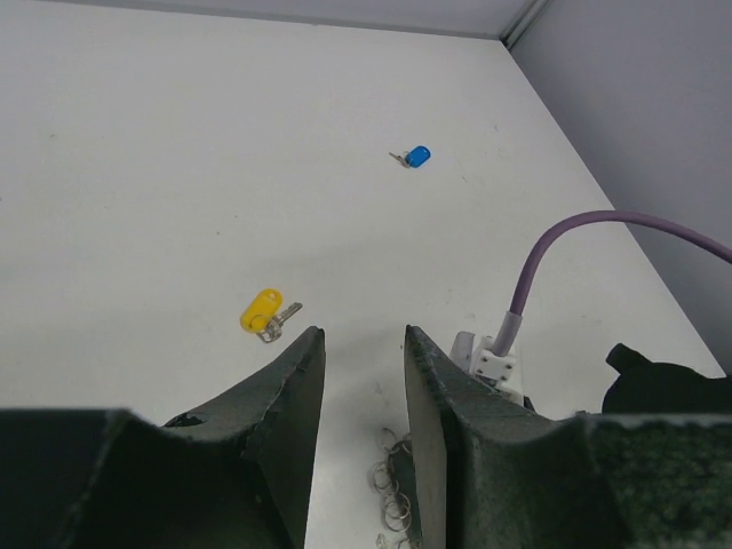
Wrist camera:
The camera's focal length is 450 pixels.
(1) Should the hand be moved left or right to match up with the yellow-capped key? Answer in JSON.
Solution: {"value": "left"}
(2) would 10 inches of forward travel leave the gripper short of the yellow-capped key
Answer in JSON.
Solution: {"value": false}
